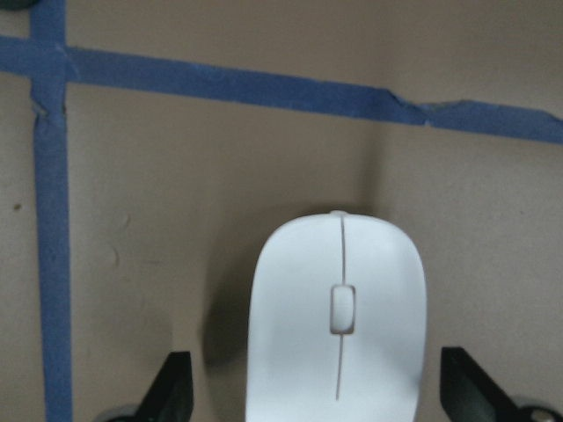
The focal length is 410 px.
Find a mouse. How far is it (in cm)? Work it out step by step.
Location: (337, 320)
Opposite edges: (249, 314), (424, 321)
Span in pixels = √((424 − 249)² + (321 − 314)²) = 175 px
Actual span ≈ 5.6 cm
Distance from the camera = focal length × actual span / span in pixels = 410 × 5.6 / 175 = 13.1 cm
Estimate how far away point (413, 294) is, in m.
0.129
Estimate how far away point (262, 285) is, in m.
0.125
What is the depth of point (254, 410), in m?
0.130
